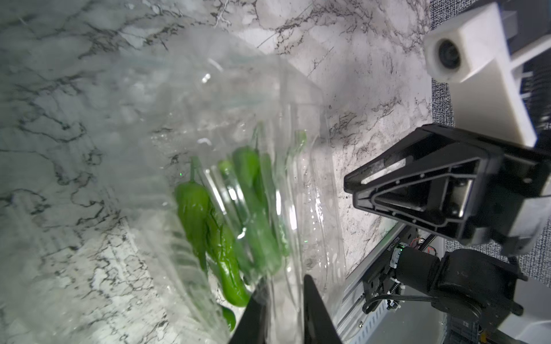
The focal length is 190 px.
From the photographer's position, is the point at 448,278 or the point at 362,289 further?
the point at 362,289

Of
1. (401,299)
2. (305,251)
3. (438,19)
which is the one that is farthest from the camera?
(438,19)

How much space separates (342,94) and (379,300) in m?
0.322

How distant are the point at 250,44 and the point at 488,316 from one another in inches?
15.60

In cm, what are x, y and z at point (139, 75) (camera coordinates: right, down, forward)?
(-9.0, -5.9, 12.2)

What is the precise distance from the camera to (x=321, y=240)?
9.57 inches

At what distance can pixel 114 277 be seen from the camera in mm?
125

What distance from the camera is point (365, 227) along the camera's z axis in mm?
304

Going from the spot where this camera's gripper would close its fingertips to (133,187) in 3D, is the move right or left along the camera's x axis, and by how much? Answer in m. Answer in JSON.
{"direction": "left", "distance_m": 0.097}

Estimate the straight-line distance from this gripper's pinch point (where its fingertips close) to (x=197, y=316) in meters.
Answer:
0.108

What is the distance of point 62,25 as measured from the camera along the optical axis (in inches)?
4.00

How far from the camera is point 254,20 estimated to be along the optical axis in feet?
0.539

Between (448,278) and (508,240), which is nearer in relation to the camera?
(508,240)

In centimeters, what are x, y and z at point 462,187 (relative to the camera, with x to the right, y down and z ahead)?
(11.6, 0.8, 12.3)

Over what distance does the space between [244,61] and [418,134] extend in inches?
6.03

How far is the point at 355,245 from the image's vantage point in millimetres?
292

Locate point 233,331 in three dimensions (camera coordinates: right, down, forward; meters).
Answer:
(-0.015, 0.048, 0.062)

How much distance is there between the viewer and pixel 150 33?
12.3cm

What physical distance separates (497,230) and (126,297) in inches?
9.72

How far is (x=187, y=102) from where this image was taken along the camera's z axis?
0.459 feet

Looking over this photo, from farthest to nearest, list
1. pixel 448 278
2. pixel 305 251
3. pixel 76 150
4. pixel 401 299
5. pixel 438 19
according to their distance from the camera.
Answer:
pixel 438 19 → pixel 401 299 → pixel 448 278 → pixel 305 251 → pixel 76 150

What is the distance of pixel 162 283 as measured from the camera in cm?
14.1

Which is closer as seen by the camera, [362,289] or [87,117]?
[87,117]

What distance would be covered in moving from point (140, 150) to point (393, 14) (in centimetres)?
38.4

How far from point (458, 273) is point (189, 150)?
0.353 m

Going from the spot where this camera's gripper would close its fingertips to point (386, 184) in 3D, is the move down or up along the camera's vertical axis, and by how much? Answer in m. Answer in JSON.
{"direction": "up", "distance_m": 0.044}

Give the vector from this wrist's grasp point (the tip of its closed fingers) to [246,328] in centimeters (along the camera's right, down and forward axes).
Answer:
(-1.1, -0.6, -3.5)
